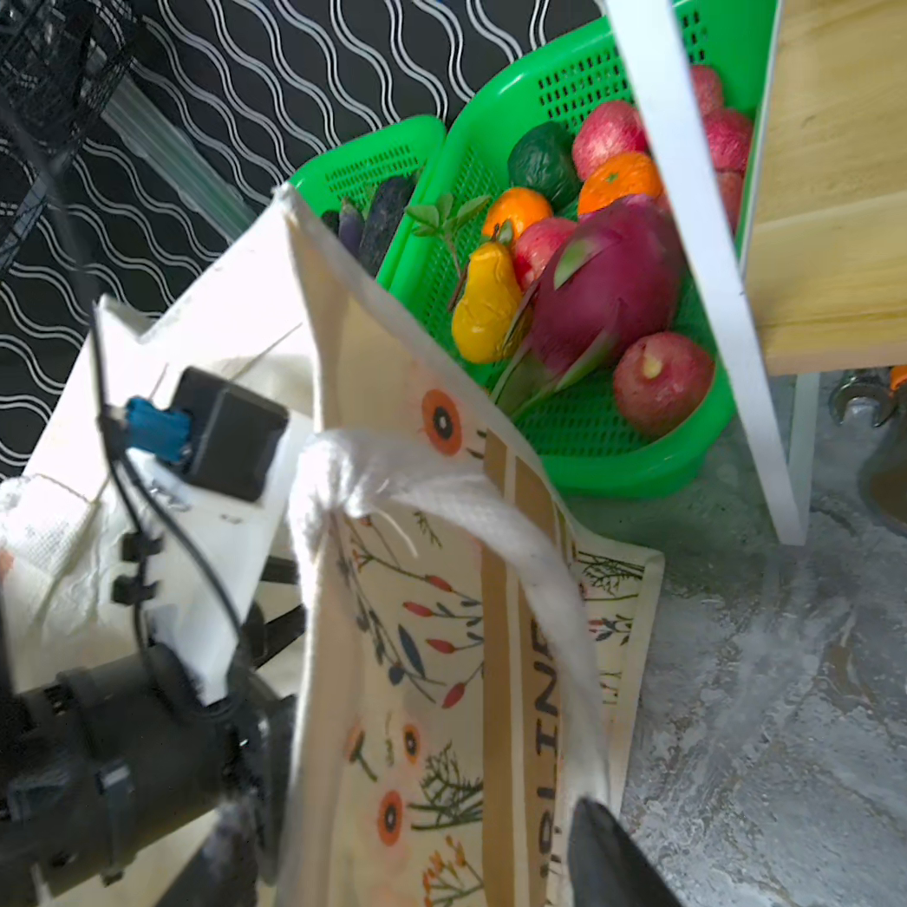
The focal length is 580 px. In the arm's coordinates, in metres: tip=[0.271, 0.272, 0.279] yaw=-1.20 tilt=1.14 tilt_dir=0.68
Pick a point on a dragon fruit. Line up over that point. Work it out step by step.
Dragon fruit: at (602, 297)
Where the gripper would land: (719, 881)
Offset right in the image ≈ 0.027 m (as if seen from straight overhead; perspective puts the point's pixel left of the landing spot)
Offset up in the image ≈ 0.293 m
Image right, in the arm's axes = (cos(yaw), sin(yaw)) = (cos(-1.20), sin(-1.20)) = (0.362, -0.932)
Image up, in the arm's axes = (-sin(yaw), cos(yaw)) = (0.932, 0.362)
Move = offset right × image right + offset up × image up = 0.027 × (0.362, -0.932) + 0.293 × (0.932, 0.362) = (0.283, 0.081) m
Target = tip + move = (0.271, 0.272) + (0.283, 0.081) = (0.554, 0.353) m
Distance to move = √(0.283² + 0.081²) = 0.294 m
Lined up to begin with (within 0.02 m)? 0.294 ≥ 0.02, so no
